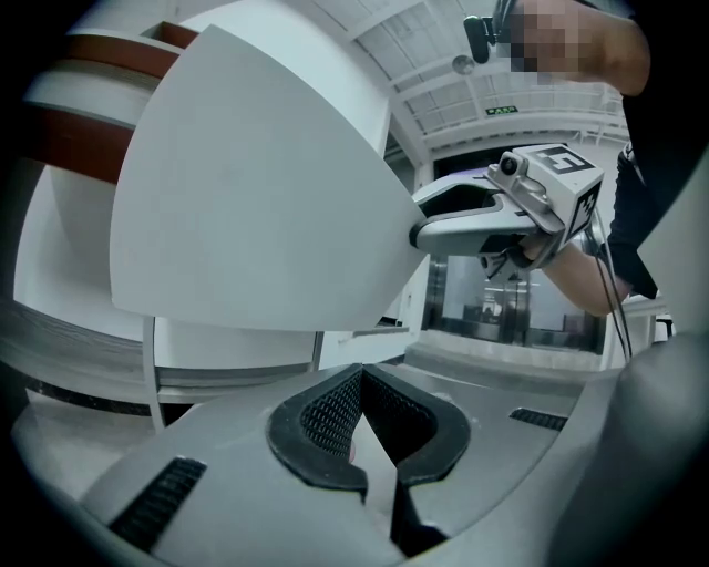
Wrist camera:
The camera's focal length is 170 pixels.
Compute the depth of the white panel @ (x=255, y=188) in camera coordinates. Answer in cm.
6.0 cm or so.
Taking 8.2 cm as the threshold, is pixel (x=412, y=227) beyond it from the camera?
yes
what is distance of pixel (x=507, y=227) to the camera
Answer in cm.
Roughly 11.1 cm.
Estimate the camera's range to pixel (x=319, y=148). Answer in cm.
Looks like 6.9 cm.
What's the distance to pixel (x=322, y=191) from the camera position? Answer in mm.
The depth is 81 mm.
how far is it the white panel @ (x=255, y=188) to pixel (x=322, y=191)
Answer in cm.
roughly 3.4 cm
